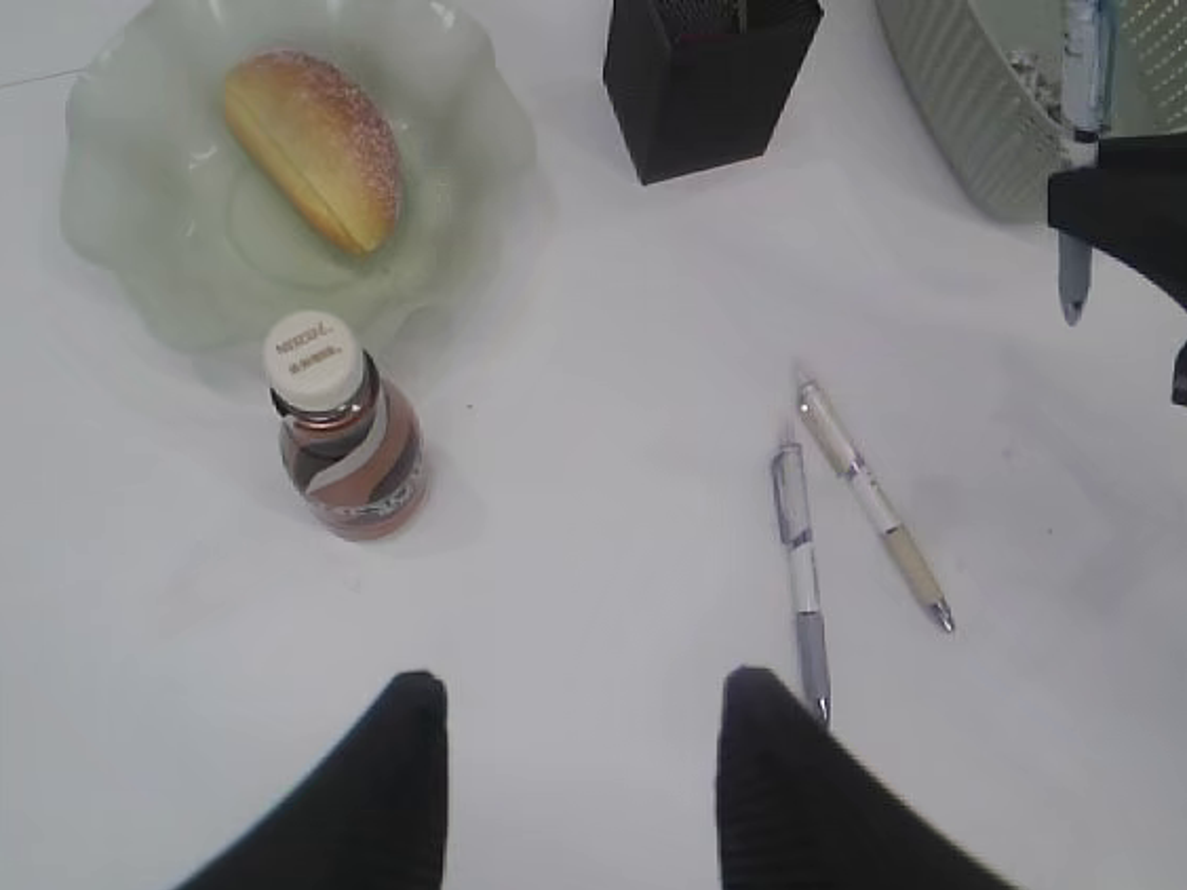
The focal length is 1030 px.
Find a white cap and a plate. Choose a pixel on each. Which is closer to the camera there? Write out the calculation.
White cap: pixel (313, 353), depth ≈ 34.4 cm
Plate: pixel (167, 201), depth ≈ 51.9 cm
Comparison: 34.4 < 51.9
Answer: white cap
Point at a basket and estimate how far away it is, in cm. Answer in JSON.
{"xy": [996, 136], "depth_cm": 51.0}
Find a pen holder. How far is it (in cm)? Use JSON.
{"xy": [696, 95], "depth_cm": 49.1}
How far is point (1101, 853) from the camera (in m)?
0.474
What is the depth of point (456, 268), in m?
0.512
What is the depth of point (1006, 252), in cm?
55.9
